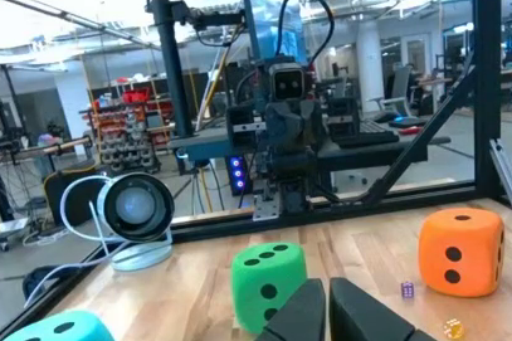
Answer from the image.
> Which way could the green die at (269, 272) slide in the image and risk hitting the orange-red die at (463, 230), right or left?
right
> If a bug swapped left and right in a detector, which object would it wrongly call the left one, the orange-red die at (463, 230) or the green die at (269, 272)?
the orange-red die
